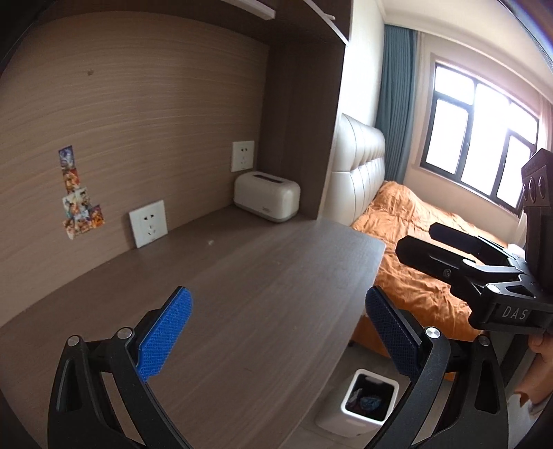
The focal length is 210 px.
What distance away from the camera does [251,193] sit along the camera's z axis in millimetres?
536

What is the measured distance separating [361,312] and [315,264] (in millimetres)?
135

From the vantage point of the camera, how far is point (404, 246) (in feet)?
0.363

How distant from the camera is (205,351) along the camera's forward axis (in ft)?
0.746

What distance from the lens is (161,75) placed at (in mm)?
271

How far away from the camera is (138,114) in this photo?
0.907ft

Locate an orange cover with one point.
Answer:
(394, 277)

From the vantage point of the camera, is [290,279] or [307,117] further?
[307,117]

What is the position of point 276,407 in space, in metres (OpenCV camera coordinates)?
(0.000, 0.195, 0.176)

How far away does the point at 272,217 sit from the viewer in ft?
1.724

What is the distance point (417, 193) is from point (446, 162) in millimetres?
543

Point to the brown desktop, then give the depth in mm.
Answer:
(242, 297), 317 mm

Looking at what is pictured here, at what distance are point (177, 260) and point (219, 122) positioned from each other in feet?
1.064

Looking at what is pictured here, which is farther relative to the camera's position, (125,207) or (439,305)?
(439,305)

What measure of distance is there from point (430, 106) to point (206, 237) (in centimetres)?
255.1

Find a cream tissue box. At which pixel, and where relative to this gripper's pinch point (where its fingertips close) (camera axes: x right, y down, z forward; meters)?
(266, 202), offset (-0.025, -0.105, 0.388)

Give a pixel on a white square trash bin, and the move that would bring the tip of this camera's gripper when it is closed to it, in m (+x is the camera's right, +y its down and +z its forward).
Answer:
[367,402], offset (0.388, 0.702, 0.496)

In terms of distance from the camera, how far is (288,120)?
512 millimetres

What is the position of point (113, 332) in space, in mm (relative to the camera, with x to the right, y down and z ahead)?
(-232, 144, 209)

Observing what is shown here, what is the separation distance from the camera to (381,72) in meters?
1.594

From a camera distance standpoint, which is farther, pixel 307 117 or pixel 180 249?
pixel 307 117
